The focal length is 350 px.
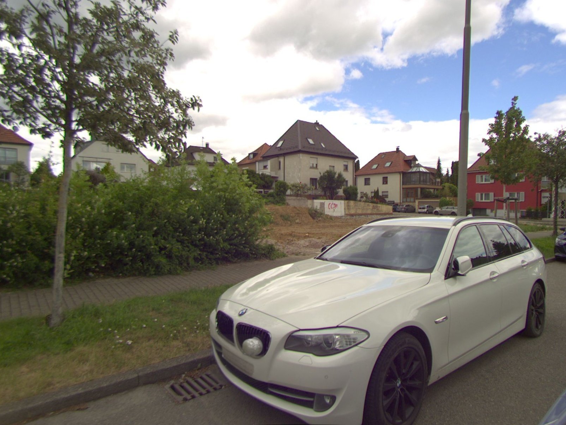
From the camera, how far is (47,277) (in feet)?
20.5

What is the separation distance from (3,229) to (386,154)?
243 feet

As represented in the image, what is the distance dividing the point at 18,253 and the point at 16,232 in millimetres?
329

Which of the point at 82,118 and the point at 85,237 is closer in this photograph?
the point at 82,118

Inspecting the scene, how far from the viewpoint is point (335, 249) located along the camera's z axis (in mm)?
4324

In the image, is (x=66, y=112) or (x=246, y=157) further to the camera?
(x=246, y=157)

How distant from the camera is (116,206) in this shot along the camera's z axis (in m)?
7.09

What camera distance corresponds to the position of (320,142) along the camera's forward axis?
5024cm

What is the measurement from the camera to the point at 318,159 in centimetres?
4894

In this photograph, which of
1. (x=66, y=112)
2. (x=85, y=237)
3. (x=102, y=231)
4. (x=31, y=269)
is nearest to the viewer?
(x=66, y=112)

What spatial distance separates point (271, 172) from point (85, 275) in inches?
1725

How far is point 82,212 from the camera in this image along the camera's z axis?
681cm

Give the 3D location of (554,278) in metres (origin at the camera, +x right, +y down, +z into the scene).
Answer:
(6.18, 1.45, 7.71)

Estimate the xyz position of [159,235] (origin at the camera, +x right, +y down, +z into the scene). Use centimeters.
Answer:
(-258, 46, 750)

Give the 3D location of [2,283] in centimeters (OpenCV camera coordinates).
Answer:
(-466, 113, 611)

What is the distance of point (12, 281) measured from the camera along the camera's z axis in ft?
19.8

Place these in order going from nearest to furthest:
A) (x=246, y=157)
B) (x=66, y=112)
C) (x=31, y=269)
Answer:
(x=66, y=112) → (x=31, y=269) → (x=246, y=157)

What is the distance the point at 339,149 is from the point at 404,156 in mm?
25103

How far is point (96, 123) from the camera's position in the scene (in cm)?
449

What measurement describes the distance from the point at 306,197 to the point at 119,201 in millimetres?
36459

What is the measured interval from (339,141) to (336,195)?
8.56 m

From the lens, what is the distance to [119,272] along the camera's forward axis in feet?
23.2

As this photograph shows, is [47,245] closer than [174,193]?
Yes
